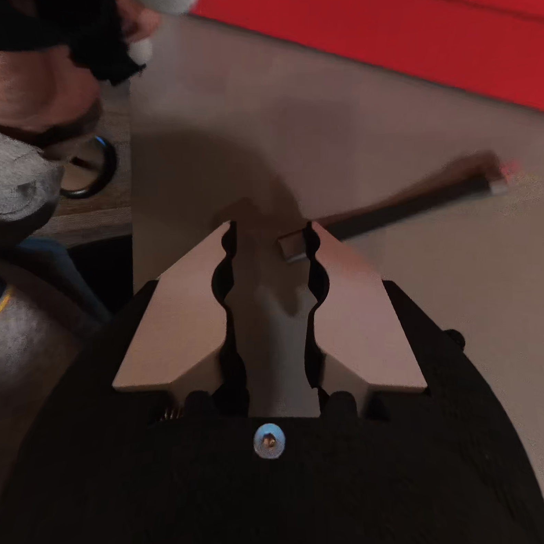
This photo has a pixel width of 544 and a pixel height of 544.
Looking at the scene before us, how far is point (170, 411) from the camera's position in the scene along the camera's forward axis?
6.8 centimetres

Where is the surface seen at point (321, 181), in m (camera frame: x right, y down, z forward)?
(0.030, -0.057, 0.164)

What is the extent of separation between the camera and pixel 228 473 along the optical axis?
4.9 centimetres

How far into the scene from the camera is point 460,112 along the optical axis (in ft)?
0.529

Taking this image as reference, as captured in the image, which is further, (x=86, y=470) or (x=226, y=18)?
(x=226, y=18)

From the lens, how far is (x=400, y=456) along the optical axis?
51 millimetres

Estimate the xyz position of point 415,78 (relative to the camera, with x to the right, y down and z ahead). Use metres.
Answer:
(0.092, -0.125, 0.166)

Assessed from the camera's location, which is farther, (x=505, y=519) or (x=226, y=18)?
(x=226, y=18)

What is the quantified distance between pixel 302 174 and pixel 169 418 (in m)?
0.142

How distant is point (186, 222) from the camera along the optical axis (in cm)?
16.8

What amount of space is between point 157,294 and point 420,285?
0.135 meters

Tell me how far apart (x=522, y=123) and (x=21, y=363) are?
0.310m

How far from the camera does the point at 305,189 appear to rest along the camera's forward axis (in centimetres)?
16.4

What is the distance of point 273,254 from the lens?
0.531 feet

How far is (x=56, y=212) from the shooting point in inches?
37.57

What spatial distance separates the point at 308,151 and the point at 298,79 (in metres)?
0.052

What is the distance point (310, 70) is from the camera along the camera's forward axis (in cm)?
17.2

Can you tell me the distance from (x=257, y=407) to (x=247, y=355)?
0.088 ft

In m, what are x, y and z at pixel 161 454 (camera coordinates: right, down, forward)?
(-0.019, 0.031, 0.052)

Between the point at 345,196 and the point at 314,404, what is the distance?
116 millimetres
